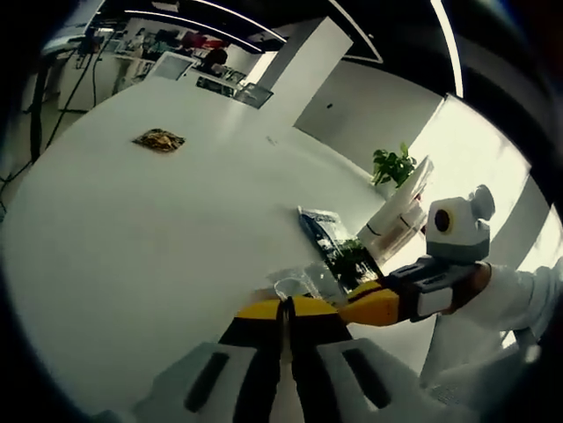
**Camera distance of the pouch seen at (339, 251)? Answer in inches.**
Roughly 9.1 inches

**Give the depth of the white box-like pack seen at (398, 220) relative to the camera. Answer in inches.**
Roughly 9.9 inches

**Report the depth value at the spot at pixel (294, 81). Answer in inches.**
Roughly 91.7 inches

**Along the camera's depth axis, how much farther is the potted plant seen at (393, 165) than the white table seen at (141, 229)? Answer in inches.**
Roughly 34.3 inches

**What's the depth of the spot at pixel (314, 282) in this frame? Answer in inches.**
Roughly 6.1 inches

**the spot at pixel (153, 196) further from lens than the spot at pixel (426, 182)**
No

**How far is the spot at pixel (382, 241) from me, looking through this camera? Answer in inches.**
Roughly 10.6 inches

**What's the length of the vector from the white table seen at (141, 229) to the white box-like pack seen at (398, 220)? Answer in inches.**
Roughly 12.6 inches

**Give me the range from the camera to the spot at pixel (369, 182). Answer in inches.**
Roughly 42.8 inches

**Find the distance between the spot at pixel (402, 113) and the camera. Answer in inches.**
Roughly 85.1 inches

